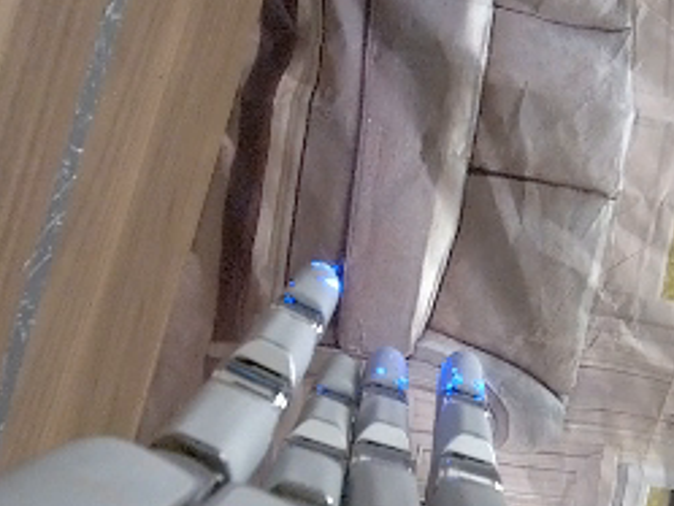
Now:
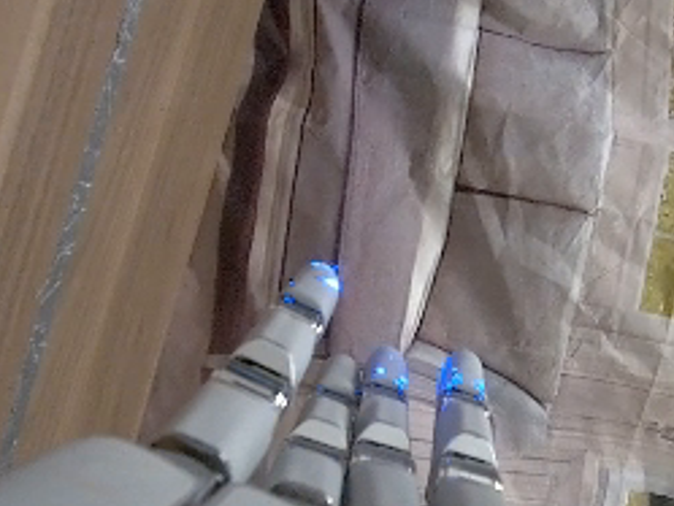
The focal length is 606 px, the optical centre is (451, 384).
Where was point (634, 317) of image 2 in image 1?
[656, 306]
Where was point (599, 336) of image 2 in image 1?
[619, 325]
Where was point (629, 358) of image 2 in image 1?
[650, 348]
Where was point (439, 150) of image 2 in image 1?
[452, 130]
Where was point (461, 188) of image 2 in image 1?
[475, 169]
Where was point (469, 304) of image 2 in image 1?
[483, 292]
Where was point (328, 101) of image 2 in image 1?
[337, 78]
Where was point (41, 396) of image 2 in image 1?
[31, 379]
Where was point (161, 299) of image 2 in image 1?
[161, 283]
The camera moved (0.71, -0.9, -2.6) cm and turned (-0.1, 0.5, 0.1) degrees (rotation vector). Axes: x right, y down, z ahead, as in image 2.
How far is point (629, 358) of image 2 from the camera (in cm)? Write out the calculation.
Match in image 1: (650, 348)
Lens distortion: small
With the camera's turn undone = (650, 348) rotated by (0.1, -0.5, -0.1) degrees = (644, 347)
Shift in x = 644 - 629 = 15 px
Pixels from centre = 644 - 451 = 193 px
Depth = (focal length * move right - pixels from centre * move ahead) / shift = (606 * 0.71 - 193 * (-2.6)) / 15 = (430.26 - (-501.8)) / 15 = 932.06 / 15 = 62.1 cm
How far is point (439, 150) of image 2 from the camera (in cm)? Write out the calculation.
Match in image 1: (452, 130)
Lens distortion: small, but non-square pixels can throw off triangulation
Estimated depth ~ 60.9 cm
